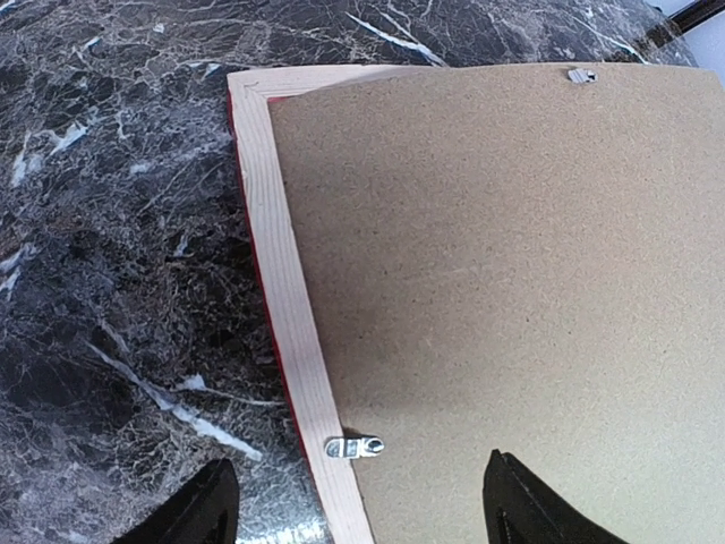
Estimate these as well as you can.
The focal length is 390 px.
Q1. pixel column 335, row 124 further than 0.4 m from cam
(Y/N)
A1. N

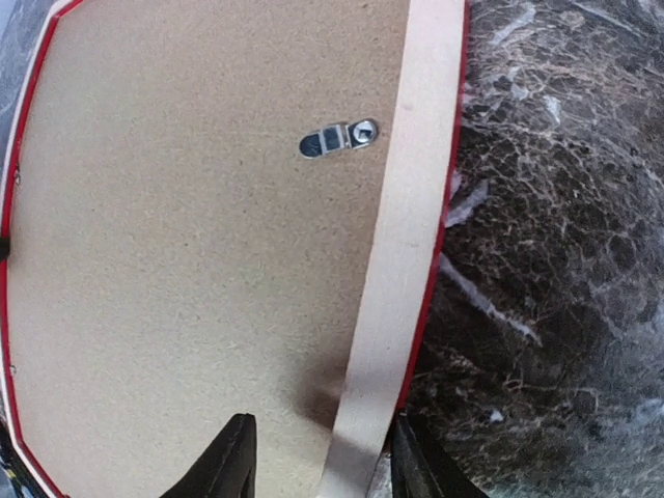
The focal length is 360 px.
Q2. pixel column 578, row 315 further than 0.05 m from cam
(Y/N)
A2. Y

